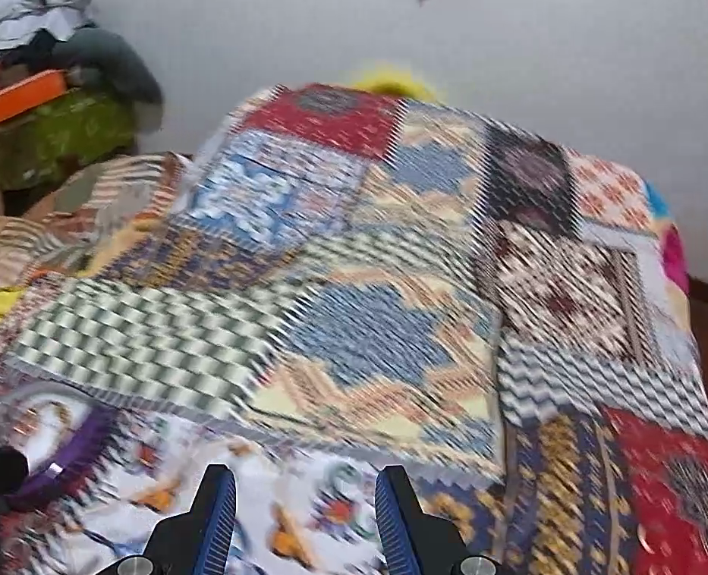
[request] Can you tell how far the spot at (651, 557) is from the camera?
[reply] 18.6 cm, roughly.
[request] Can you tell how far the spot at (661, 556) is from the camera?
[reply] 18.7 cm, roughly.
[request] Can you tell how far the spot at (656, 399) is from the camera?
[reply] 37.4 cm, roughly.
[request] Can you tell how far the spot at (297, 171) is from the camera?
[reply] 64.9 cm, roughly.
